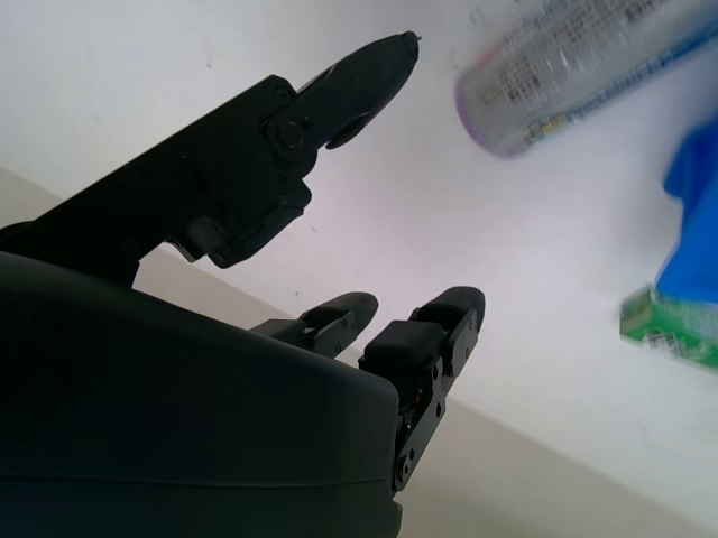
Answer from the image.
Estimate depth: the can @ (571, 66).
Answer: approximately 20.7 centimeters
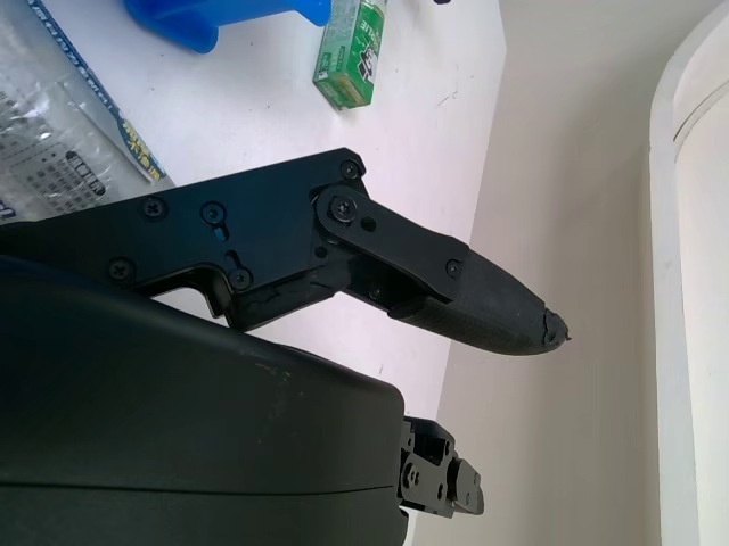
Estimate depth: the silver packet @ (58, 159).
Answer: approximately 15.4 centimeters
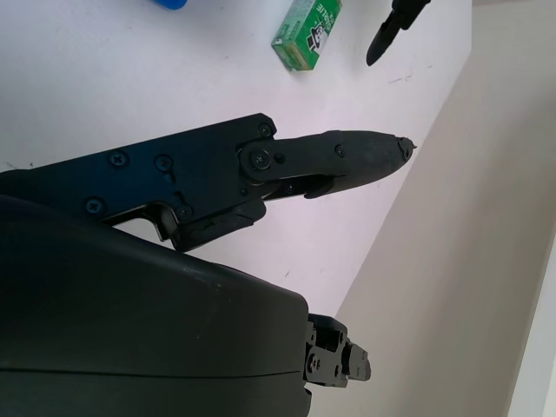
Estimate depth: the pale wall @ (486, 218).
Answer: approximately 59.8 centimeters
